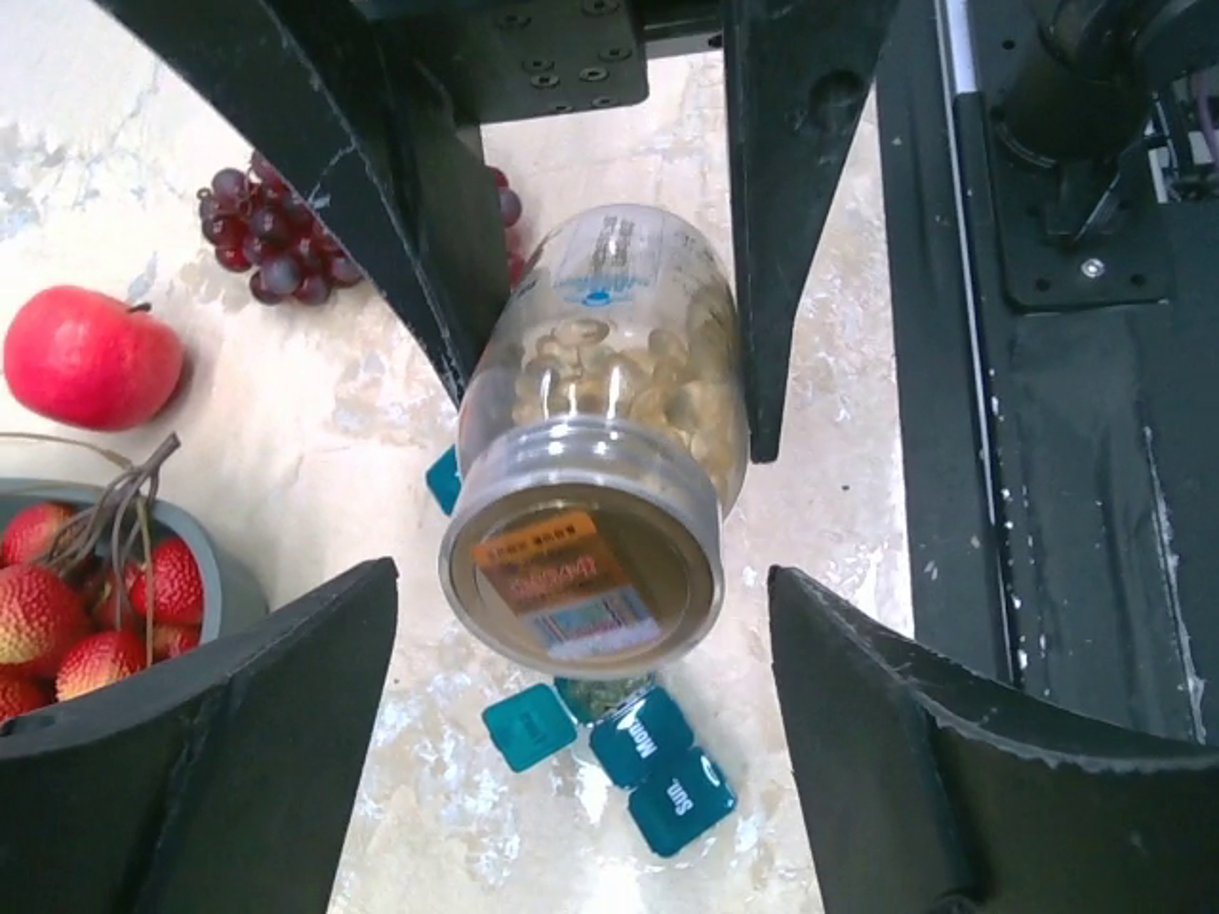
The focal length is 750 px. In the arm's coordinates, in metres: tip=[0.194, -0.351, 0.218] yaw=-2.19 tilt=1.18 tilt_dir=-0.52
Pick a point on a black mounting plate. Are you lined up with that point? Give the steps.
Black mounting plate: at (1042, 271)
Going straight down, the gripper lands at: (580, 585)
Offset right in the image ≈ 0.170 m
Offset up in the image ≈ 0.172 m
Image right, in the arm's axes = (cos(yaw), sin(yaw)) = (cos(-2.19), sin(-2.19)) = (-0.580, -0.814)
Image up, in the arm's axes = (-sin(yaw), cos(yaw)) = (0.814, -0.580)
Move = offset right × image right + offset up × image up = 0.170 × (-0.580, -0.814) + 0.172 × (0.814, -0.580) = (0.041, -0.238) m
Goal = tip + move = (0.194, -0.351) + (0.041, -0.238) = (0.235, -0.589) m
Length of the move = √(0.041² + (-0.238)²) = 0.242 m
Lined up (within 0.02 m)? 0.242 ≥ 0.02, so no
